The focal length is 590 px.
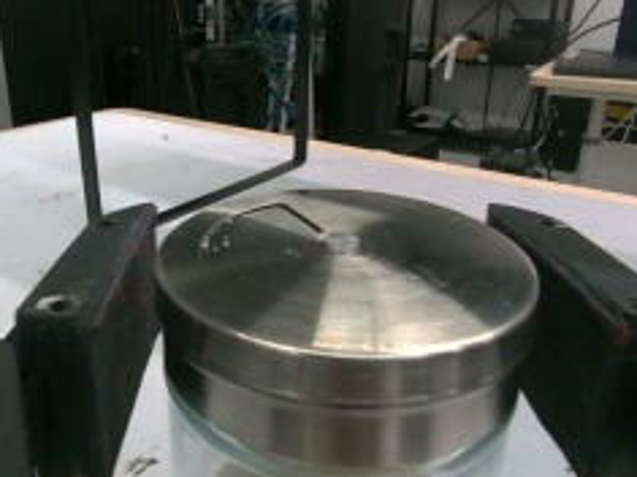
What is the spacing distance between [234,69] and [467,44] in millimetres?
1358

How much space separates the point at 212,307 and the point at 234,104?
6.921 feet

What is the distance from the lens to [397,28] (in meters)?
2.411

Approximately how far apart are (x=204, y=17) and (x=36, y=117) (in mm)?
896

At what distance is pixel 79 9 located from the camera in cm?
27.2

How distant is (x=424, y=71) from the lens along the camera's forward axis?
332.3cm

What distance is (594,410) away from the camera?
73mm

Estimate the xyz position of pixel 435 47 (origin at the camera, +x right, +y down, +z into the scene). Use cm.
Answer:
(61.1, -101.5, 314.4)

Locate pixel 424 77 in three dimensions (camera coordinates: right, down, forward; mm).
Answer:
(584, -905, 3324)

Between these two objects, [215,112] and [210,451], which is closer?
[210,451]

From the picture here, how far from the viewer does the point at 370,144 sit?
2548mm

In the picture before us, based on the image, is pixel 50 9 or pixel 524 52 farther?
pixel 524 52

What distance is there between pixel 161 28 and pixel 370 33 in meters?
1.244

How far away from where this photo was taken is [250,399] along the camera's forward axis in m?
0.058

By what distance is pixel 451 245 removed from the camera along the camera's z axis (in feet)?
0.235

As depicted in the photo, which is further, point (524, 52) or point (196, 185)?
point (524, 52)

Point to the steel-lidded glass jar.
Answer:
[348,337]

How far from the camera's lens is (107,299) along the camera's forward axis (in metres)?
0.069
